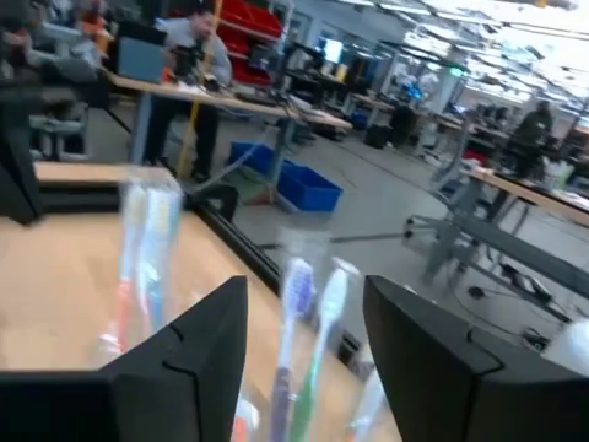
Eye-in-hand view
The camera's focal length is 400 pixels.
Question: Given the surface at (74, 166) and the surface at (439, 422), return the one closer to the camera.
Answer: the surface at (439, 422)

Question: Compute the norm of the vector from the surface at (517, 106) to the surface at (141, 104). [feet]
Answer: about 15.7 feet

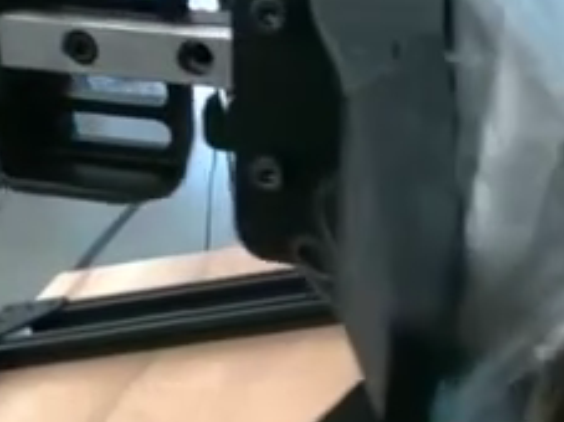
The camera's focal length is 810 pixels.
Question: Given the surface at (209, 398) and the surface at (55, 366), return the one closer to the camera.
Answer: the surface at (209, 398)

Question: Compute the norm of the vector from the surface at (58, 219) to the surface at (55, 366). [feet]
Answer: about 10.6 feet

